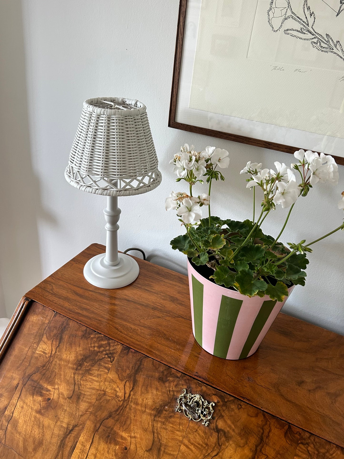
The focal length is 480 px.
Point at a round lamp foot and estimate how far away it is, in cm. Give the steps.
Location: (111, 272)
Opposite edges: (83, 272), (139, 270)
Size in pixels = sqrt((139 - 83)^2 + (272 - 270)^2) = 56 px
True size: about 12.4 cm
Depth = focal length * true size / size in pixels = 480 * 12.4 / 56 = 106.3 cm
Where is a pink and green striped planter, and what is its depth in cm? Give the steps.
Location: (229, 318)
Opposite edges: (190, 297), (263, 336)
Size in pixels = sqrt((263 - 190)^2 + (336 - 297)^2) = 83 px
True size: about 14.8 cm
Depth = focal length * true size / size in pixels = 480 * 14.8 / 83 = 85.6 cm
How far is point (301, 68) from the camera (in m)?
0.86
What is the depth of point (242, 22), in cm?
87.6
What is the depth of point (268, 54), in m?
0.88
